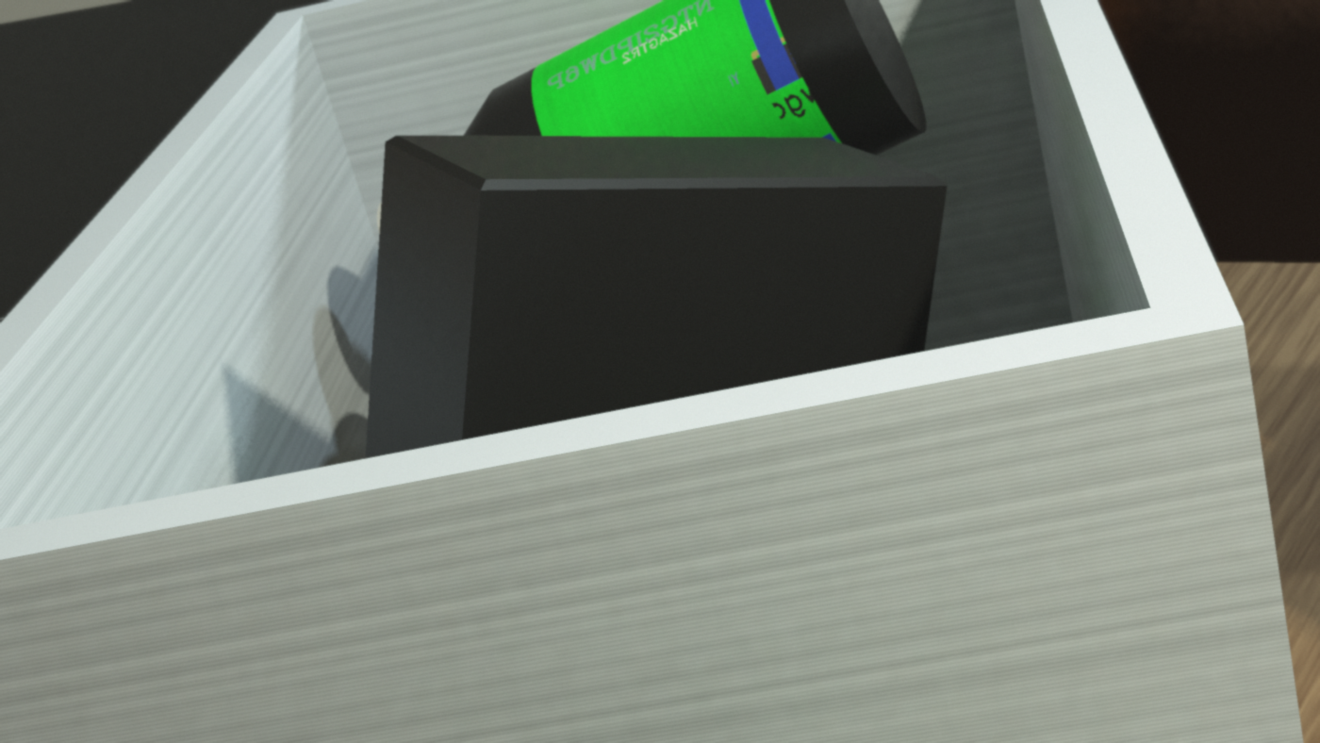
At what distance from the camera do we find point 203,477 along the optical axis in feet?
1.369

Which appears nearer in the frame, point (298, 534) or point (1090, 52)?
point (298, 534)

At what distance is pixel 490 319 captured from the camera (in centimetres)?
34.0

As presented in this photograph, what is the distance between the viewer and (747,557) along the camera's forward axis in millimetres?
265

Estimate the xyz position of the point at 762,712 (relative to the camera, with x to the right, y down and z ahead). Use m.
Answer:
(0.014, 0.045, 0.275)

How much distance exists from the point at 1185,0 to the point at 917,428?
5.113 feet

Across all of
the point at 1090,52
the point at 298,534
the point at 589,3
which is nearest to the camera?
the point at 298,534

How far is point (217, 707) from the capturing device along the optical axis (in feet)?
0.923

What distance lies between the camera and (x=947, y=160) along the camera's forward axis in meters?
0.544

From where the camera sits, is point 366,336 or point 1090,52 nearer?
point 1090,52

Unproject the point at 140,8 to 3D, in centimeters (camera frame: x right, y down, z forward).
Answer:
(-139.8, -97.6, 555.6)

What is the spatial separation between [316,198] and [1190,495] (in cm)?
31.2

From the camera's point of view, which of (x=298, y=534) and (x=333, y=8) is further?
(x=333, y=8)

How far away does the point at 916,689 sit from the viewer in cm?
27.2

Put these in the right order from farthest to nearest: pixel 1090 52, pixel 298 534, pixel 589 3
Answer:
pixel 589 3 > pixel 1090 52 > pixel 298 534

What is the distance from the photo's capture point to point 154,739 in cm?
28.4

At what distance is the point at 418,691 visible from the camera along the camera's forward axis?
0.278 meters

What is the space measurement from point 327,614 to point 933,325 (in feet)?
1.043

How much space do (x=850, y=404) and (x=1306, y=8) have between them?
1.560 m

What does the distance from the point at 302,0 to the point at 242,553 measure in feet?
16.467

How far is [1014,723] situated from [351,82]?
327 mm

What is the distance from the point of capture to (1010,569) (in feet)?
0.863

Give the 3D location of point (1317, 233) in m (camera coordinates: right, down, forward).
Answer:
(0.568, -0.119, 1.783)
